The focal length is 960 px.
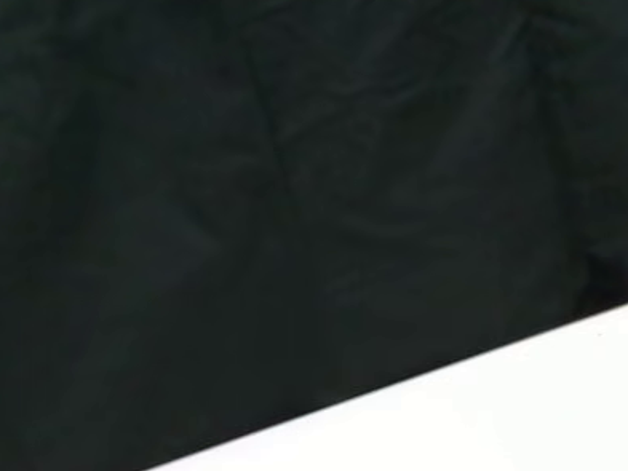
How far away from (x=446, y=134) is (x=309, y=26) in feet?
0.345

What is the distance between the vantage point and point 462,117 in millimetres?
578

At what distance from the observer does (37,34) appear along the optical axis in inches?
20.33

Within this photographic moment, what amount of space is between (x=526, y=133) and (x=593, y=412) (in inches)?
7.45

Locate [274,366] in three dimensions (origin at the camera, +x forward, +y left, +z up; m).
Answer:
(0.586, 0.025, -0.081)

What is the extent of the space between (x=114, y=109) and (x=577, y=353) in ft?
0.980

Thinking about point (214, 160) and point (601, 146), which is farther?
point (601, 146)

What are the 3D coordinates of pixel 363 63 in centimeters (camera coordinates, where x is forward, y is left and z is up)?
(55.2, -2.8, 9.7)

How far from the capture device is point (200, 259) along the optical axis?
1.837 ft

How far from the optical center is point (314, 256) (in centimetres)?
57.2

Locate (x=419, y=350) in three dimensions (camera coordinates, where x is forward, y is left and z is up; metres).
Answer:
(0.603, -0.066, -0.072)

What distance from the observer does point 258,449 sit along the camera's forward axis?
57.2 cm

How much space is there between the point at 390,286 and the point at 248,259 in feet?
0.297

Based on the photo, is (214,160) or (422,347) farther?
(422,347)

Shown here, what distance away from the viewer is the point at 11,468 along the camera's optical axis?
0.568m

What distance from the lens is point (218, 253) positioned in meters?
0.561

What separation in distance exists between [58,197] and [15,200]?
2.3 centimetres

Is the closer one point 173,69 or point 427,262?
point 173,69

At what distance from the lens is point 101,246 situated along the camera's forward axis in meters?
0.550

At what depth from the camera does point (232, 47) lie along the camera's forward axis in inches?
20.97

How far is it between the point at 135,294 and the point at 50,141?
3.92 inches
